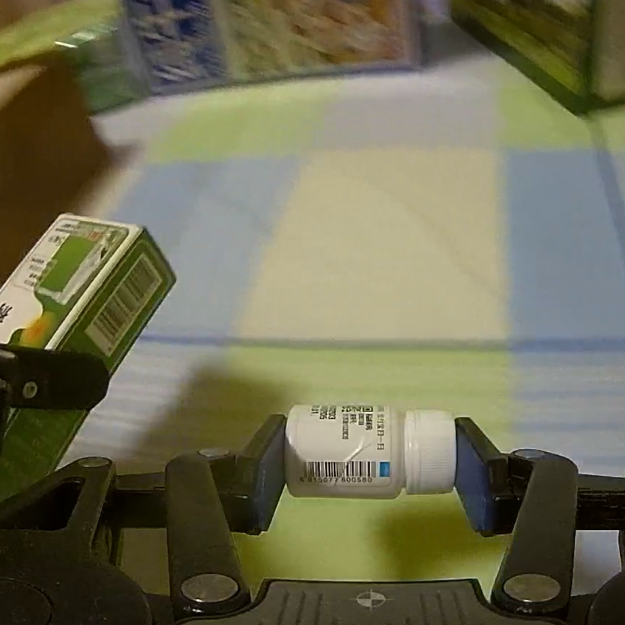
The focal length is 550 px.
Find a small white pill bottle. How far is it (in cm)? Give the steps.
Pixel: (340, 451)
Edge pixels: (370, 405), (370, 498)
Apparent size = 498 − 405 = 93 px
True size ≈ 2.4 cm
Depth = focal length × true size / apparent size = 550 × 2.4 / 93 = 14.2 cm
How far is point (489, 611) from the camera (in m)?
0.054
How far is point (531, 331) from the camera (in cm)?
27.4
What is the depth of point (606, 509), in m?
0.084
